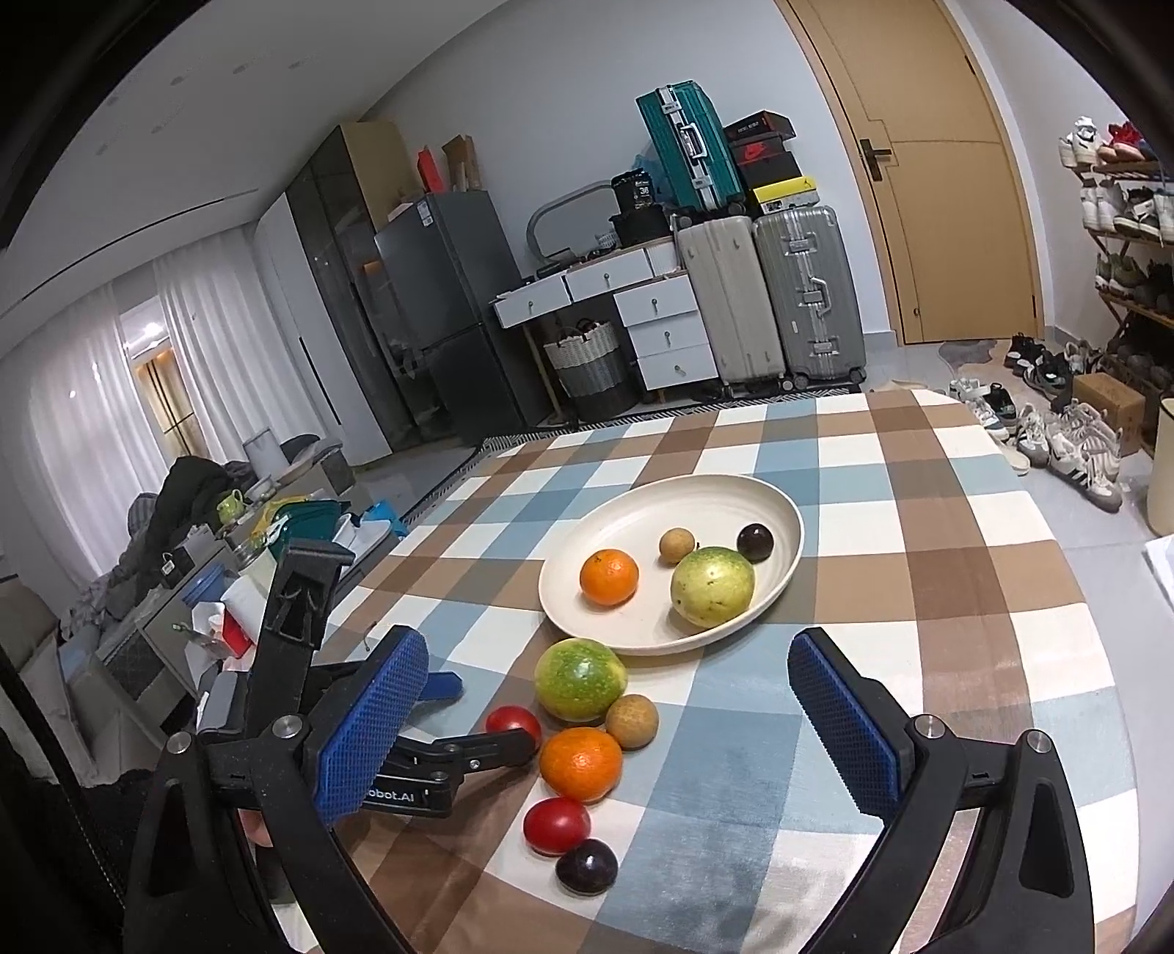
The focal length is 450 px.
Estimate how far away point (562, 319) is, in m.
2.243
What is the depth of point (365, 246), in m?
2.276
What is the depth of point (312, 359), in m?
2.977
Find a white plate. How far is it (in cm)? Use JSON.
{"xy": [711, 505], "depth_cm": 39.8}
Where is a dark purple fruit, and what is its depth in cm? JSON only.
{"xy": [588, 869], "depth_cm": 15.0}
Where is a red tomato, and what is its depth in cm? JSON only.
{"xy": [556, 826], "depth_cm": 17.0}
